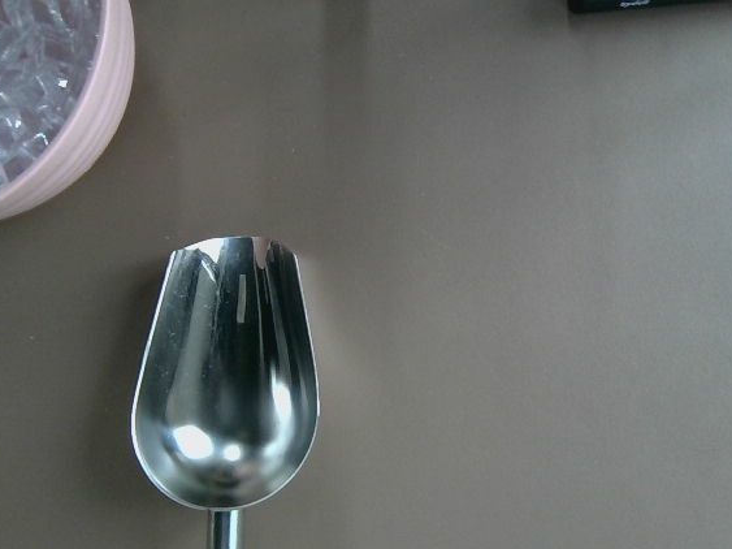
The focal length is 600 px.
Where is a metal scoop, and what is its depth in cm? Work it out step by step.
Location: (225, 409)
Opposite edges: (134, 407), (308, 448)
Apparent size = sqrt((308 - 134)^2 + (448 - 407)^2) = 179 px
Real size ≈ 9.4 cm
Depth = focal length * real size / apparent size = 600 * 9.4 / 179 = 31.5 cm
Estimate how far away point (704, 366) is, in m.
0.342
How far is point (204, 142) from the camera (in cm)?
35.0
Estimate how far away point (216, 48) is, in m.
0.350
